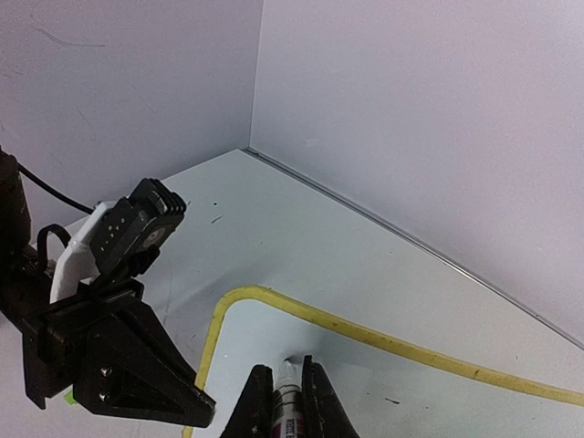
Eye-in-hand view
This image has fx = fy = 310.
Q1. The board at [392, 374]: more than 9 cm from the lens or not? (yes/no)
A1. yes

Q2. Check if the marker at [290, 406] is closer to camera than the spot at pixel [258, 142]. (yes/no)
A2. yes

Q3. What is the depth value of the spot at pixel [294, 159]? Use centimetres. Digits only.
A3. 64.3

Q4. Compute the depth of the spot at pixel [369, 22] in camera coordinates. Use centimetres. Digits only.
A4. 41.3

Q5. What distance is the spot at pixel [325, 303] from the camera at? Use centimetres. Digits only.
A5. 37.9

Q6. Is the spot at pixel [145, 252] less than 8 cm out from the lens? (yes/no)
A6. no

